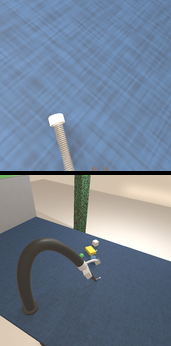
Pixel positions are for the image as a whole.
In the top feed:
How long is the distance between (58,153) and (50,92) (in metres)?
0.05

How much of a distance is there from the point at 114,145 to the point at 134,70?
82 millimetres

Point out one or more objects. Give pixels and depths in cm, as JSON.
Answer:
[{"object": "bolt", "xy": [61, 139], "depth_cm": 14.3}]

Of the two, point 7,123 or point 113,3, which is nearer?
point 7,123

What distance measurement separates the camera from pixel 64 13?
8.20 inches

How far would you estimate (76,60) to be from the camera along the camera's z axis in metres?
0.19

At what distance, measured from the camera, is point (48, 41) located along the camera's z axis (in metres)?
0.19

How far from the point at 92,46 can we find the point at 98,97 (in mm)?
58

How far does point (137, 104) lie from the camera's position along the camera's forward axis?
0.18 meters

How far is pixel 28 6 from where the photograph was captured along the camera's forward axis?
0.661 ft

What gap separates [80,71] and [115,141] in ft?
0.24

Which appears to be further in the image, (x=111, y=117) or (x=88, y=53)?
(x=88, y=53)

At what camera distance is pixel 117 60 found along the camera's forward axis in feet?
0.65

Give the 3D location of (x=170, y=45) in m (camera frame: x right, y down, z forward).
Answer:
(0.104, -0.049, 0.222)

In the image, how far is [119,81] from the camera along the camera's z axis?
0.19 m

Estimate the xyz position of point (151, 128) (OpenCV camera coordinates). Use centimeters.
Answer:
(6.2, 4.1, 17.3)

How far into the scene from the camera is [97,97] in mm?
174

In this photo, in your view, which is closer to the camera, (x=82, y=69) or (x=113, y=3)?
(x=82, y=69)
